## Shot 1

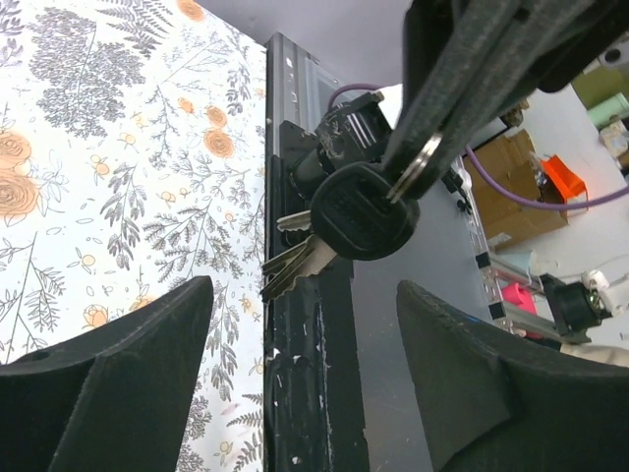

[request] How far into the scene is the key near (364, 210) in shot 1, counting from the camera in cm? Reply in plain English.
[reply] Its depth is about 9.2 centimetres.
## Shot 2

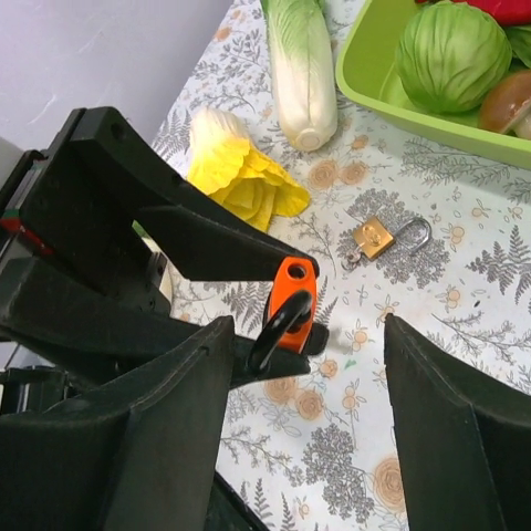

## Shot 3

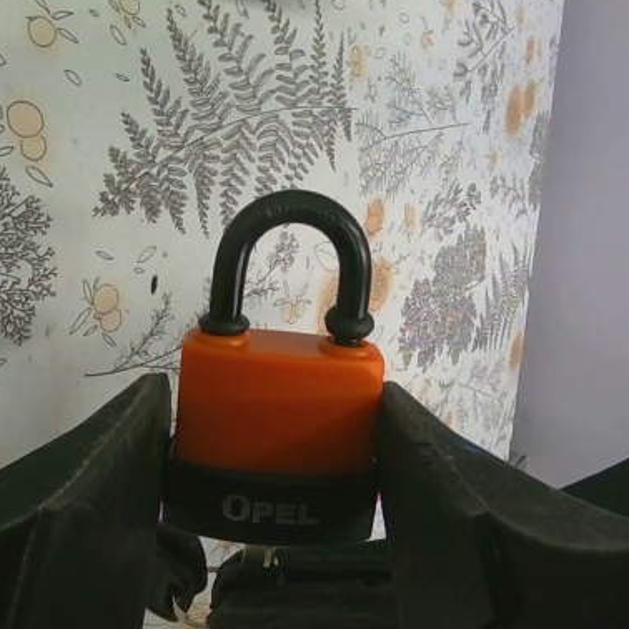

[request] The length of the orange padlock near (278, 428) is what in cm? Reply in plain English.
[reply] Somewhere around 7.1 centimetres.
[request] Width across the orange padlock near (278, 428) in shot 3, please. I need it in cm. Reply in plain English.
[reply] About 4.1 centimetres across.
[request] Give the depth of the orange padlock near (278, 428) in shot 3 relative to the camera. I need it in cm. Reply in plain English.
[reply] I'd say 13.0 centimetres.
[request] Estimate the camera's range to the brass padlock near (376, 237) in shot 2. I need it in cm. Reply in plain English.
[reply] About 42.3 centimetres from the camera.
